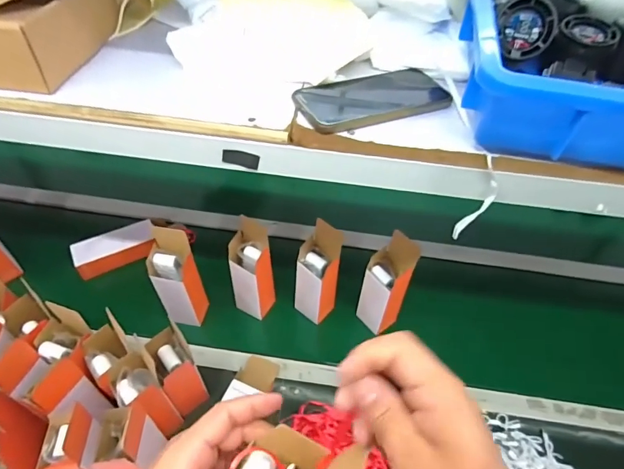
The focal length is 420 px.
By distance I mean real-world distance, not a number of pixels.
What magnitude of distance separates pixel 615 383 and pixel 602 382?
0.04m

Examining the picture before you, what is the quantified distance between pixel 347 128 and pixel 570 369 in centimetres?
135.7

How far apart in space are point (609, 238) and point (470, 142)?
1084mm

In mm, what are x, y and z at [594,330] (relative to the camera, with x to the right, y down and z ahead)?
(868, 294, 1287)

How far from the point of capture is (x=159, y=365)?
64.5 cm

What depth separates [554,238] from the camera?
52.30 inches

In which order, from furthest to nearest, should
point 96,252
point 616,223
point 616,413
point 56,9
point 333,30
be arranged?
point 616,223 → point 96,252 → point 616,413 → point 333,30 → point 56,9

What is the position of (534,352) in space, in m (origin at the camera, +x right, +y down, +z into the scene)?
(0.778, 0.411, 1.468)

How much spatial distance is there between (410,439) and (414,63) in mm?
401

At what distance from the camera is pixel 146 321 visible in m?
1.00

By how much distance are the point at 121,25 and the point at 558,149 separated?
50.2 cm

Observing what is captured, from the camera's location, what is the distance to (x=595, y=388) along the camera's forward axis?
1.29 metres

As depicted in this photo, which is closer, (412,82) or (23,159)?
(412,82)

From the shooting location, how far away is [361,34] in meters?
0.48

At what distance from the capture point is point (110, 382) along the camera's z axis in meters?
0.60

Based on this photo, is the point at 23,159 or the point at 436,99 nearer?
the point at 436,99

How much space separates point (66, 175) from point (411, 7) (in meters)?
1.49

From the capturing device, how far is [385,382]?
0.26 m

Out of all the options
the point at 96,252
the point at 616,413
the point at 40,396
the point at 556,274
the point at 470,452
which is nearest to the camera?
the point at 470,452

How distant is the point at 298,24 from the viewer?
18.82 inches

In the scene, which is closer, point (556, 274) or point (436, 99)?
point (436, 99)

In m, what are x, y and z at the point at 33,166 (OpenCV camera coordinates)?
(-0.990, -0.242, 1.491)

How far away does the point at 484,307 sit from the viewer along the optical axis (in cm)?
159.7
